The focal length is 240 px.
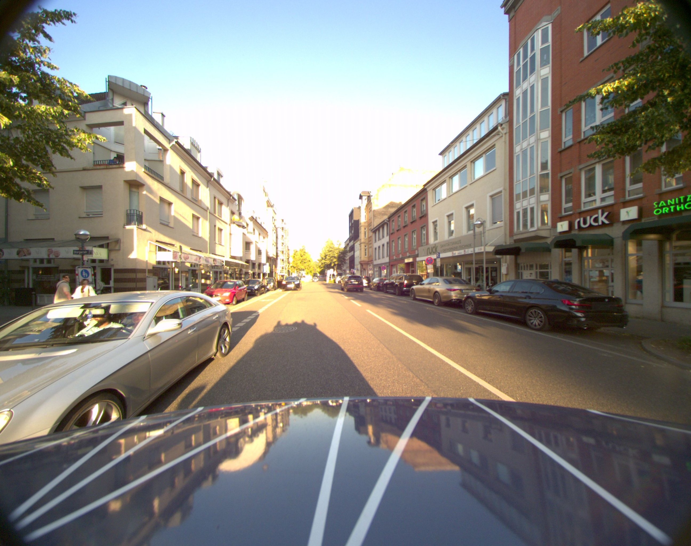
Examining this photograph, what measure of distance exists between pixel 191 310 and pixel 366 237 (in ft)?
149

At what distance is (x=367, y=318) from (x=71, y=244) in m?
16.5

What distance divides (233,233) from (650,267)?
3028cm

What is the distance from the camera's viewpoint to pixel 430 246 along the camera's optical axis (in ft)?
64.9

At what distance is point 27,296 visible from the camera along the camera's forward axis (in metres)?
13.4

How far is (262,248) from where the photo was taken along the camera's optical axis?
139ft

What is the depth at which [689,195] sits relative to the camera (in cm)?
687

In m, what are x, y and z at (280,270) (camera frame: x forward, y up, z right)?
(62.60, 1.40, -17.26)

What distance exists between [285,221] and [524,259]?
197 ft

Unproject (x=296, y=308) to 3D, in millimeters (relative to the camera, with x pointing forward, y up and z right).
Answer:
(12257, -1643, -2531)

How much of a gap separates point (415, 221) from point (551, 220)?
15.2m

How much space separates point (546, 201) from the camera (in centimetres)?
1096

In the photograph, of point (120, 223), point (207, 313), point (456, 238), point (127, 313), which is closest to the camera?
point (127, 313)

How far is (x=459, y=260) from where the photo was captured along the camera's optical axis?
56.2ft

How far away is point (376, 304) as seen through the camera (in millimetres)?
13633

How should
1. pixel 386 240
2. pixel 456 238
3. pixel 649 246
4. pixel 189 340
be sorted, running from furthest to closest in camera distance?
pixel 386 240, pixel 456 238, pixel 649 246, pixel 189 340

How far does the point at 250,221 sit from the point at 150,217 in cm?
2279

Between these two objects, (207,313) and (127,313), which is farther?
(207,313)

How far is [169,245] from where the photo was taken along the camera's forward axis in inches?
629

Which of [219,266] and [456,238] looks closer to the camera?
[456,238]

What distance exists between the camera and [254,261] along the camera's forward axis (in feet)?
125

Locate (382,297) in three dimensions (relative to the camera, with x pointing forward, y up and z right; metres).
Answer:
(17.76, -1.61, 2.59)
